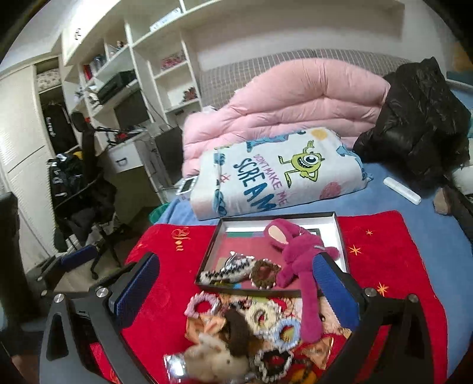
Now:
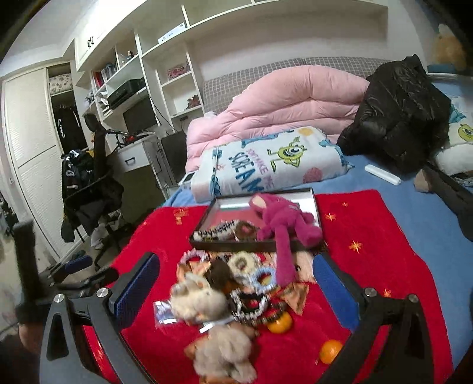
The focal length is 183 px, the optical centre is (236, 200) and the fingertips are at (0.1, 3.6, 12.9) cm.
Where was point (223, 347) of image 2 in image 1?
out of view
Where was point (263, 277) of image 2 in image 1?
[285, 330]
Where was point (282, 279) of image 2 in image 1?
[307, 337]
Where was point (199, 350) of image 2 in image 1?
out of view
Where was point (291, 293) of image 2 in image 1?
[318, 354]
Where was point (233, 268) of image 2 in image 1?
[252, 324]
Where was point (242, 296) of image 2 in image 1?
[265, 358]
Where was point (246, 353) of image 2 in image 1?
out of view
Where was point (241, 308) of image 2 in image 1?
[266, 374]
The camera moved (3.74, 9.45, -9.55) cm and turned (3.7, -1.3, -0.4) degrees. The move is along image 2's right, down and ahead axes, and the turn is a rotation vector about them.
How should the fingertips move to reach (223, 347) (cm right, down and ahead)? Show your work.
In image 1: out of view, so can't triangulate
Estimated depth ≈ 17.9 cm
Right of the camera ≈ -1.7 cm
Down from the camera ≈ 19.1 cm
From the fingertips = (right, down, depth) - fingertips = (-1.7, 19.1, 17.9) - (0.1, 3.6, 12.9) = (-1.8, 15.5, 5.0) cm
Between the fingers? no
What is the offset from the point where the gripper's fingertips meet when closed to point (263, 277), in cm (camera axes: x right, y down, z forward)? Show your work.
In image 1: (285, 330)
Lens distortion: too large to triangulate
Estimated depth ≈ 33.4 cm
Right of the camera ≈ 5.4 cm
Down from the camera ≈ 15.2 cm
From the fingertips = (right, down, depth) - fingertips = (5.4, 15.2, 33.4) - (0.1, 3.6, 12.9) = (5.3, 11.6, 20.5) cm
Between the fingers? no
